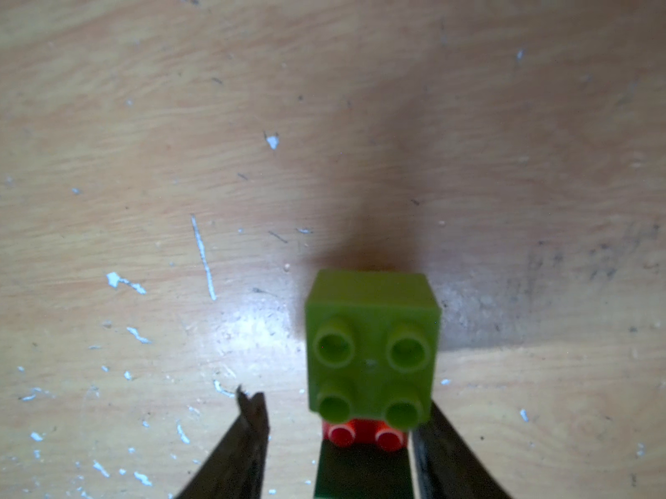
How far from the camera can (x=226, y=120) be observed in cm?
9.0

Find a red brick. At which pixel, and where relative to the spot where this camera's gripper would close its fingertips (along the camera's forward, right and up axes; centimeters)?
[364, 434], offset (-0.9, 0.9, -0.3)

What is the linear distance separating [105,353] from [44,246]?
0.161 feet

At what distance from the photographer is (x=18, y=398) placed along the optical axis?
14.2 centimetres

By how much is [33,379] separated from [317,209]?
164 mm

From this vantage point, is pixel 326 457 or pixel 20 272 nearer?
pixel 326 457

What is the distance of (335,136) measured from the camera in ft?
0.288

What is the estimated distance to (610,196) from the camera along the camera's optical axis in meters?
0.085

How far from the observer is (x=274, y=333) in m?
0.113

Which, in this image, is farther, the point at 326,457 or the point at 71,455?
the point at 71,455

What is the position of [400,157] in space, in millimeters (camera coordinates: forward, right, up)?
(88, 21, 27)

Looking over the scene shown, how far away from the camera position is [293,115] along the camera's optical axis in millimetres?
87

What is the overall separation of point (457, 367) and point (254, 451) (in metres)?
0.077

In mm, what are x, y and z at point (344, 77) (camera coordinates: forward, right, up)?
(83, 3, 48)

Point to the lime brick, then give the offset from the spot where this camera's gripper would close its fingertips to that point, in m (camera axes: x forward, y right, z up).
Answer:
(371,345), offset (-0.025, 0.009, 0.027)

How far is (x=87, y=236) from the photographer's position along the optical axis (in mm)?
109

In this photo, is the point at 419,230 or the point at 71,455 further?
the point at 71,455

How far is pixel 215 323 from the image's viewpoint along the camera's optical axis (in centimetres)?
11.5

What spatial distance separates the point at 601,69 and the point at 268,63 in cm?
9.3
